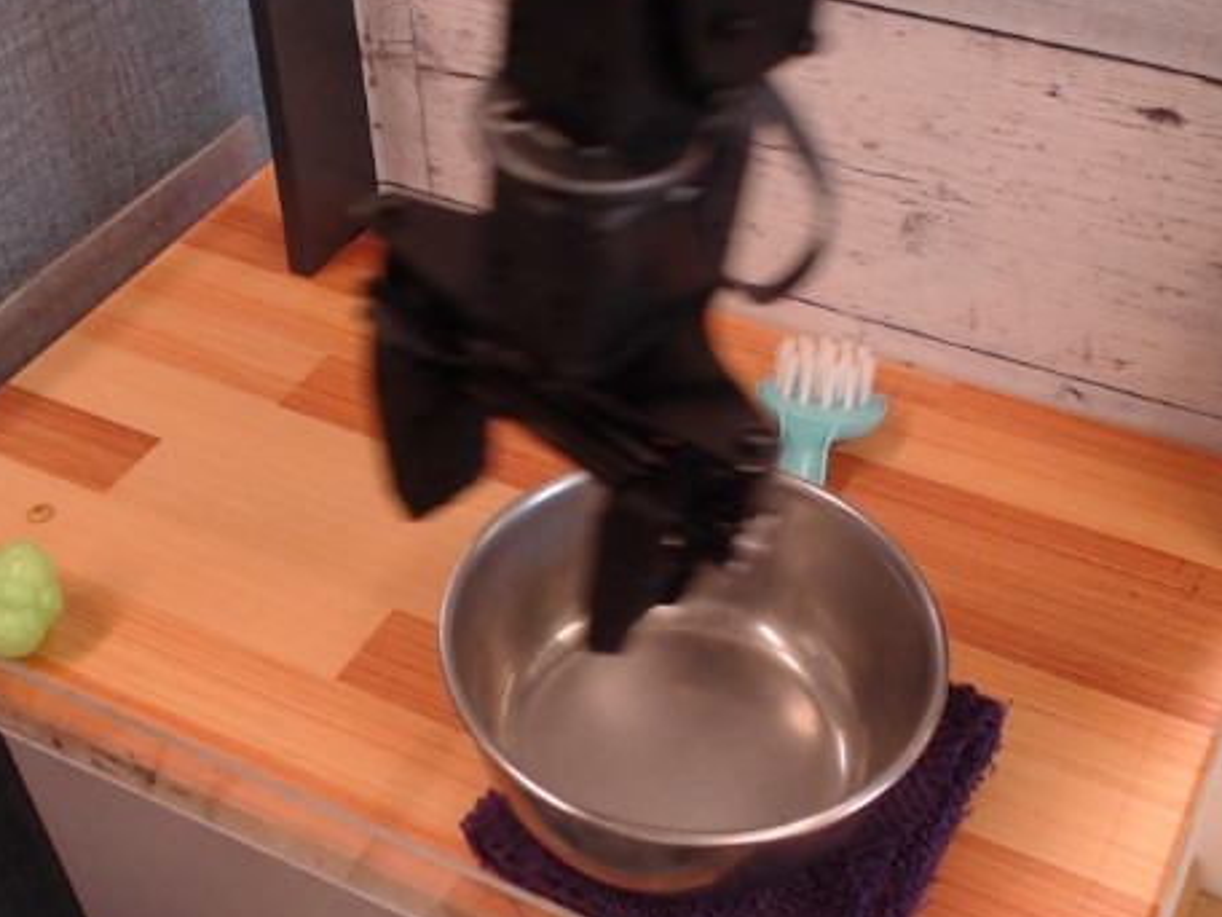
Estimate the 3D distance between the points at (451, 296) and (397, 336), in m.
0.018
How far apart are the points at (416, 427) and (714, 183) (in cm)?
8.6
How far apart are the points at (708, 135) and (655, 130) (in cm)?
1.9
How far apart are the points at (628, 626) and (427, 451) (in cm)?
6.1
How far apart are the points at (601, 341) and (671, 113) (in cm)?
4.5
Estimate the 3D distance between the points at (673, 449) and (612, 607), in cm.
4.0
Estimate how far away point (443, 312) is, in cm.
33.8
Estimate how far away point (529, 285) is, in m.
0.302
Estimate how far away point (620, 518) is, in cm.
31.5
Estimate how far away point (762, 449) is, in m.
0.298
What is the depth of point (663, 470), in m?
0.311
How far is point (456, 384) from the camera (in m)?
0.350
